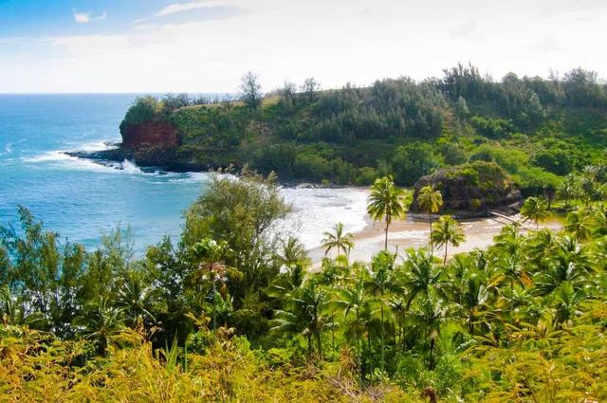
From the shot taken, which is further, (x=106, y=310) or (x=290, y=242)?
(x=290, y=242)

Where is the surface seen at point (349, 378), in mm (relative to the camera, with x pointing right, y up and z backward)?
(1193, -4598, -13656)

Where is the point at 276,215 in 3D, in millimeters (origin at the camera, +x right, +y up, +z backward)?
(-2612, -1375, -50906)

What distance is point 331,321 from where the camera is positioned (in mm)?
35938

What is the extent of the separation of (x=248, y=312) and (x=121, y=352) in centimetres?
2955

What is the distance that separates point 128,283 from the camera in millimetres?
38094

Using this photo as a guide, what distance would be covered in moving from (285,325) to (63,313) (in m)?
15.4

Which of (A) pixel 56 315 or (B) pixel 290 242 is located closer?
(A) pixel 56 315

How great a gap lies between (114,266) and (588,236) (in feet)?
144

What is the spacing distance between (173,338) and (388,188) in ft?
79.1

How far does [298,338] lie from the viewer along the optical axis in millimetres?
41062

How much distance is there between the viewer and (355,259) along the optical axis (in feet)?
208

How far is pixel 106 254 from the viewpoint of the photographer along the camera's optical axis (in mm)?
41969

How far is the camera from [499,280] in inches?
1412

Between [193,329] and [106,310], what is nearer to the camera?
[106,310]

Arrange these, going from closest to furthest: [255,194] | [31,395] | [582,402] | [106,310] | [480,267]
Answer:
[582,402] < [31,395] < [106,310] < [480,267] < [255,194]

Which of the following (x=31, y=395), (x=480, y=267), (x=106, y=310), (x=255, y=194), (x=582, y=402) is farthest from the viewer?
(x=255, y=194)

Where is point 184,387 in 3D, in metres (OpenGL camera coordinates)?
(-2.56, -4.00, -11.34)

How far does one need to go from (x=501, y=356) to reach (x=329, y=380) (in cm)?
392

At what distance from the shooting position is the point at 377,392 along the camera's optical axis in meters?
16.2

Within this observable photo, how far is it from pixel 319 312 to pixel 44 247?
19.5 m

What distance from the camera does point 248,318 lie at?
41031 millimetres

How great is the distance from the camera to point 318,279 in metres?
40.8
